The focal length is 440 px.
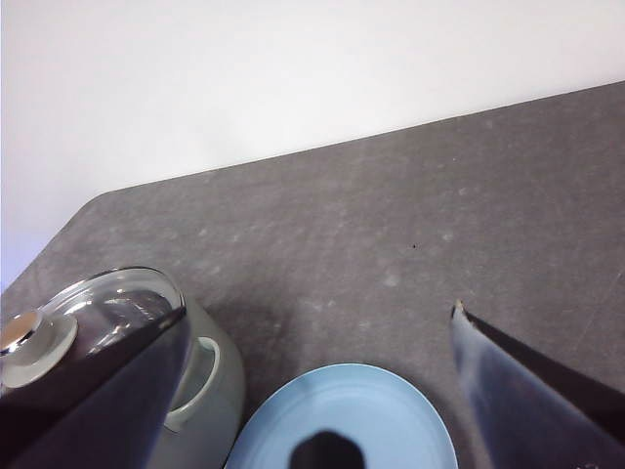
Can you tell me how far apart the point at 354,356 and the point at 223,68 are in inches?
21.75

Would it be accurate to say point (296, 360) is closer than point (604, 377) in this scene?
No

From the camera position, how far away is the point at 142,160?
0.962m

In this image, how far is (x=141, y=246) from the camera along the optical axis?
31.42 inches

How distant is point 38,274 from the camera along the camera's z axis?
871 mm

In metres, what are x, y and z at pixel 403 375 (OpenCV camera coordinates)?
(0.080, 0.136, 0.421)

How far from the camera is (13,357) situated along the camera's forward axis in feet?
1.159

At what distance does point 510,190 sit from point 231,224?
0.429 m

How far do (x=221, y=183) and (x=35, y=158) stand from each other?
489 millimetres

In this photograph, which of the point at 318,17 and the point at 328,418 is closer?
the point at 328,418

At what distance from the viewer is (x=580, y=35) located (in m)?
0.601

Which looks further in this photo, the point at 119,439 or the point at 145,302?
the point at 145,302

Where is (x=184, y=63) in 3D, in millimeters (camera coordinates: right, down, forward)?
(-238, -298, 773)

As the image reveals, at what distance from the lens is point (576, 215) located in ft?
1.576

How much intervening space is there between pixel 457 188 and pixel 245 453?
40.6cm

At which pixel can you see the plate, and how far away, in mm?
[371,411], 402 mm

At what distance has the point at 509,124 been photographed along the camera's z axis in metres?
0.647

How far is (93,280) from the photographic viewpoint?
0.476 meters
